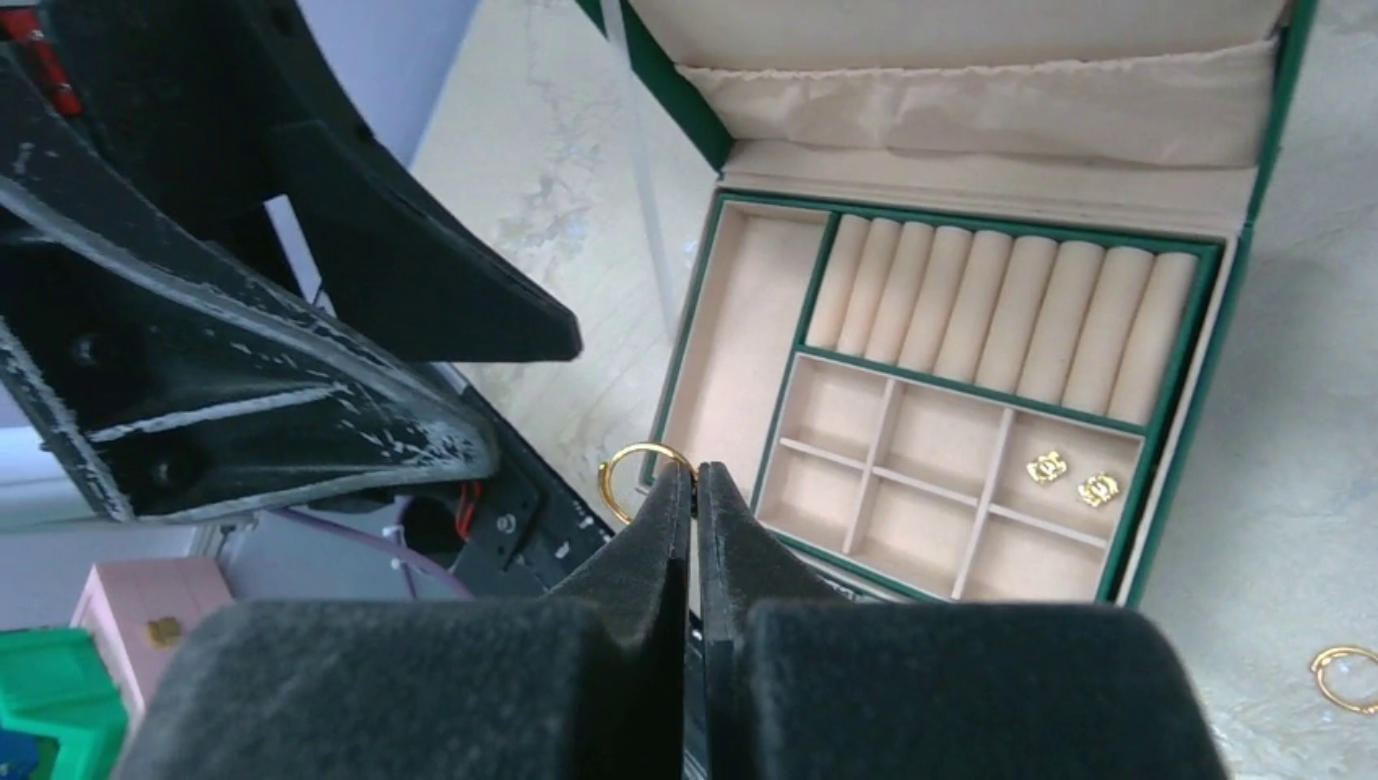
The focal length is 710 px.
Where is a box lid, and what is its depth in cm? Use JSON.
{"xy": [1060, 88], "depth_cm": 23.1}
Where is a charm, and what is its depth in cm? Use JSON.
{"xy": [1045, 470], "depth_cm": 27.4}
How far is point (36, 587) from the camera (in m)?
0.73
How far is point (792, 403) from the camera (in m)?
0.33
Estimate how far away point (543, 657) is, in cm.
3.3
